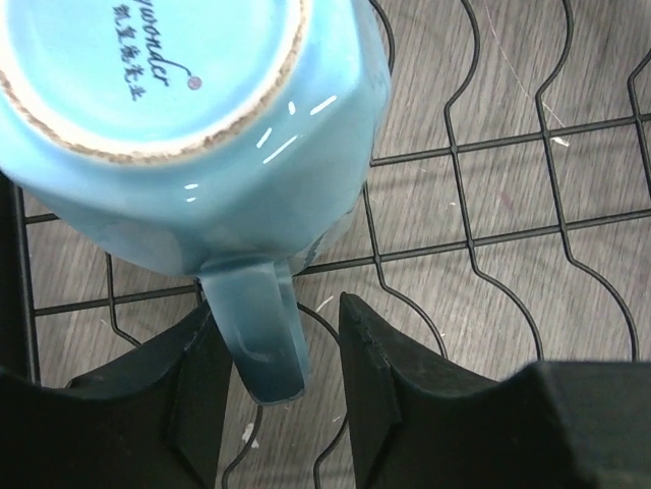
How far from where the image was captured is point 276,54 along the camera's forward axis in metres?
0.063

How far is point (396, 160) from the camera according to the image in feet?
0.570

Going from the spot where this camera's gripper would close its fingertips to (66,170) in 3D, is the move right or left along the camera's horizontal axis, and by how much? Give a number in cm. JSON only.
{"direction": "left", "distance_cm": 2.4}

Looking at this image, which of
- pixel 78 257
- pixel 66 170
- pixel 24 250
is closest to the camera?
pixel 66 170

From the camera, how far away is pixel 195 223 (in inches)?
2.67

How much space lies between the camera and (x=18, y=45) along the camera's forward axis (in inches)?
2.39

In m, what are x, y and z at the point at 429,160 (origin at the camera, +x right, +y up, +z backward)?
(0.045, 0.037, -0.197)

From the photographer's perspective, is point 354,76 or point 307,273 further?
point 307,273

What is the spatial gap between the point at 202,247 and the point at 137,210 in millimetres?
14

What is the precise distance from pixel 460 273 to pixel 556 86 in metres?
0.094

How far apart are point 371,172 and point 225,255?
0.127m

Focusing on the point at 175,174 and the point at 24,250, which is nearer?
the point at 175,174

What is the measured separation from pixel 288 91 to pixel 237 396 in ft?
0.506

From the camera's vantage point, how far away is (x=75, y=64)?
0.062m

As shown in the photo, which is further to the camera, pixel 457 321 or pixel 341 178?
pixel 457 321

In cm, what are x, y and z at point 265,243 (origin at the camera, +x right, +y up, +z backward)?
(-1.1, 0.0, -8.1)

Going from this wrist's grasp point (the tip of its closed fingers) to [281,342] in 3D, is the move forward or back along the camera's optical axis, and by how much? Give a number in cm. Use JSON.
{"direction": "back", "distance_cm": 5.5}

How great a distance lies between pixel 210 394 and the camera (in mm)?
99

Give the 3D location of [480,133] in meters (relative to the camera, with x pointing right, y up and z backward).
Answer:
(0.068, 0.048, -0.198)

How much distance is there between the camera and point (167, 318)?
18.9 cm

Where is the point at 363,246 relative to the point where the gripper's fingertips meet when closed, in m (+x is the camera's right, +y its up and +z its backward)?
(0.030, 0.018, -0.044)

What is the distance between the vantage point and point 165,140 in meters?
0.062

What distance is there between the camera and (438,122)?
198 mm

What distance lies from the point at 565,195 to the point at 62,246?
0.223 metres

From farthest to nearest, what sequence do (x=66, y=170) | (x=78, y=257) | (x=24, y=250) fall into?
(x=78, y=257) → (x=24, y=250) → (x=66, y=170)

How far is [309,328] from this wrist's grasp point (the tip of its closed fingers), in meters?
0.045
